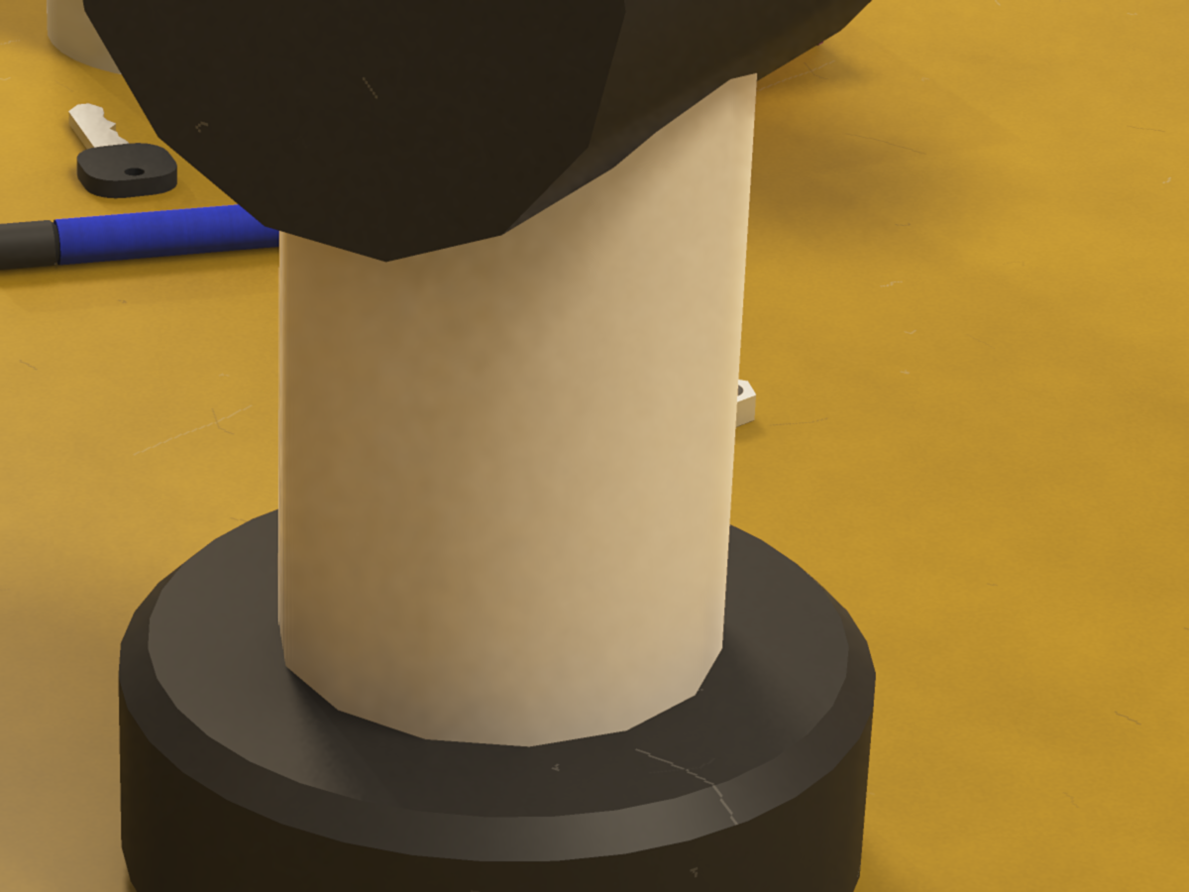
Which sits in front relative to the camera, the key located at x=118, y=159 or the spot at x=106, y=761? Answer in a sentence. Of the key located at x=118, y=159 and the spot at x=106, y=761, the shallower in depth is the spot at x=106, y=761.
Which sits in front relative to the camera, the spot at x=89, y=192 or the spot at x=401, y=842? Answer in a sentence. Of the spot at x=89, y=192 and the spot at x=401, y=842, the shallower in depth is the spot at x=401, y=842.
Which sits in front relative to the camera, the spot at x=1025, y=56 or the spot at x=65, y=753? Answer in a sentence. Of the spot at x=1025, y=56 and the spot at x=65, y=753, the shallower in depth is the spot at x=65, y=753.
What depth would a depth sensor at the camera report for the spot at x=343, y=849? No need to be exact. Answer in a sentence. The z-distance from the camera to the spot at x=343, y=849 is 490 mm.
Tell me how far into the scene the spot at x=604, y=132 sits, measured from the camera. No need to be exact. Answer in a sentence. The picture puts the spot at x=604, y=132 at a depth of 444 mm.
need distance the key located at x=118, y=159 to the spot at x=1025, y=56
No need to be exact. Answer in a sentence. From the key located at x=118, y=159 to the spot at x=1025, y=56 it is 205 mm.
